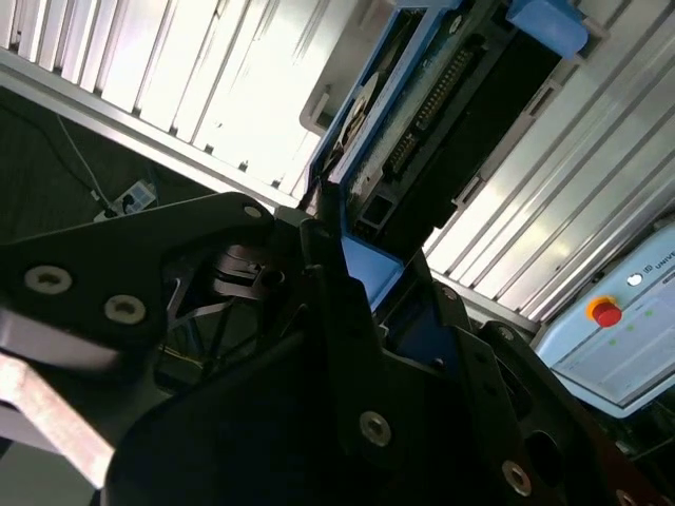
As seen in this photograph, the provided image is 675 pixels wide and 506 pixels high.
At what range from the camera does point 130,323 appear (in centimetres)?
6.5

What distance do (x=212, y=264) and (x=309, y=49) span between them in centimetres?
35.8

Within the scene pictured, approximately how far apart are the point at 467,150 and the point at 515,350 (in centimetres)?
5.6

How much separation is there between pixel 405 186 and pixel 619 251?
51.1 centimetres

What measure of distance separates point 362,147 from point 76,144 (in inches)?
55.75

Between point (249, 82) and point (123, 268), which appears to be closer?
point (123, 268)

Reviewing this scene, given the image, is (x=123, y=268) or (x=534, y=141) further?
(x=534, y=141)

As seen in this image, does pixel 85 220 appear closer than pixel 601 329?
No

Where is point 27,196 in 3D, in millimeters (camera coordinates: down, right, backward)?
(-179, -1010, -1359)

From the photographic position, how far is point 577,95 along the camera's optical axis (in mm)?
421

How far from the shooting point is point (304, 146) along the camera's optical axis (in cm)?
44.9

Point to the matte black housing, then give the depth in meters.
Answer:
[242, 443], 0.061 meters

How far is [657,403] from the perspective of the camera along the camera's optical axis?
1822 mm

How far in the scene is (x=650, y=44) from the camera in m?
0.398

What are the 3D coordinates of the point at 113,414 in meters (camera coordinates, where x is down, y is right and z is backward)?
(0.025, -0.033, -0.062)

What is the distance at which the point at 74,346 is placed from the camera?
0.061m

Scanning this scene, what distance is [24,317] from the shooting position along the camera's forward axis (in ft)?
0.193

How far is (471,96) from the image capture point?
108 mm
